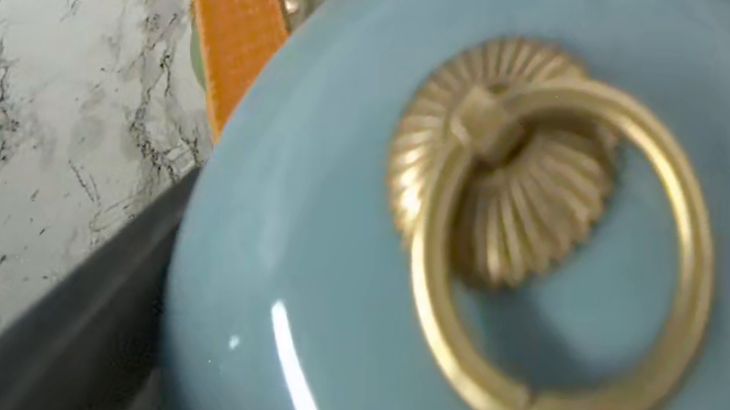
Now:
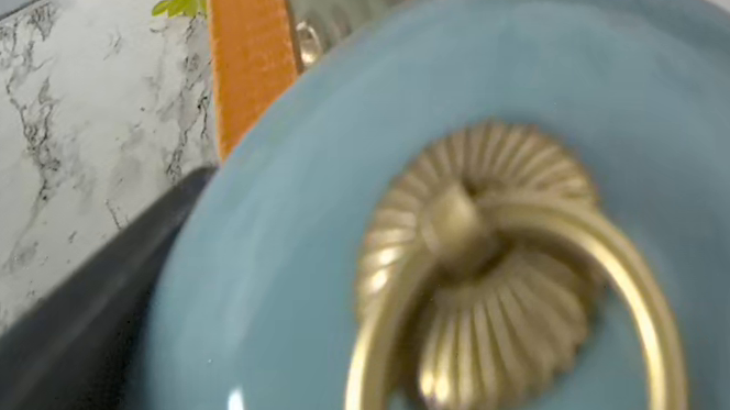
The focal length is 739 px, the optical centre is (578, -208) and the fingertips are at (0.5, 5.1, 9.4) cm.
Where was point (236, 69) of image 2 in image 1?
[222, 12]
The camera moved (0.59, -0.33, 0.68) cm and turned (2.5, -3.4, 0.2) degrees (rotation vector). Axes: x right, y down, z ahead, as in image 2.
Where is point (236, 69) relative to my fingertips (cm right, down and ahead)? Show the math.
Same point in image 1: (222, 12)
Lens distortion: small
With the camera's turn undone = (222, 12) rotated by (-2.5, 3.4, -0.2) degrees = (271, 42)
Parallax in x = 271 − 236 = 35 px
Pixels from centre = 271 − 578 = -307 px
Depth = (focal length × move right − pixels from centre × move ahead) ÷ parallax = (739 × 0.59 − (-307) × 0.68) ÷ 35 = (436.01 − (-208.76)) ÷ 35 = 644.77 ÷ 35 = 18.4 cm
Right of the camera ≈ -8.5 cm
Down from the camera ≈ 6.5 cm
Offset = (right, down, depth) − fingertips = (-8.5, 6.5, 18.4) − (0.5, 5.1, 9.4) = (-9.0, 1.4, 9.0) cm
If I closed now, would that point be between the fingertips? no
